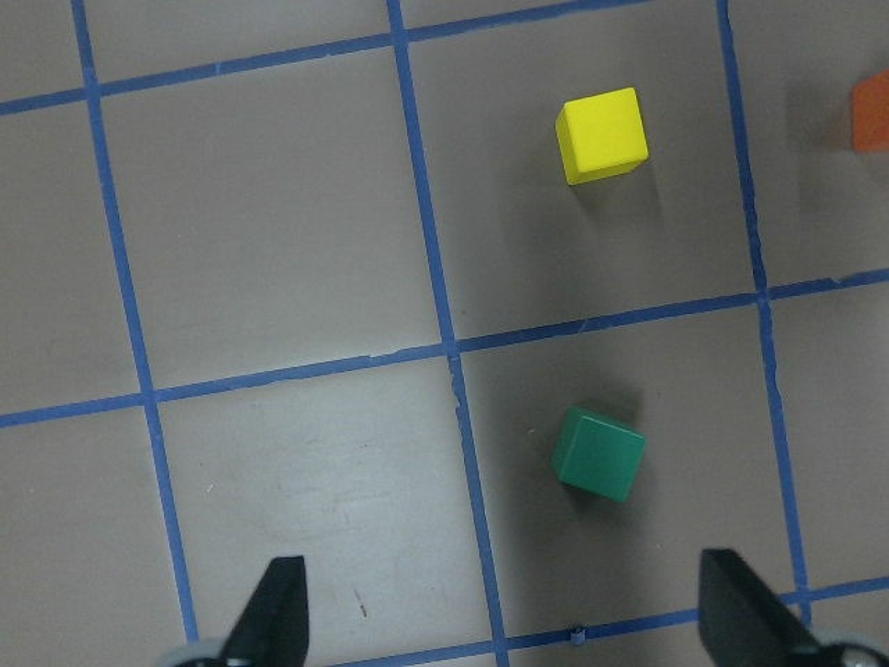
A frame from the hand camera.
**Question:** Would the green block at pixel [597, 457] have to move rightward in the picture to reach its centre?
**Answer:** no

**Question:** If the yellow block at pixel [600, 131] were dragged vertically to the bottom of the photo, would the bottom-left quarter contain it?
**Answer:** no

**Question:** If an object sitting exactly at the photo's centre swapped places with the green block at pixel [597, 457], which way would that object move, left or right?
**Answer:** right

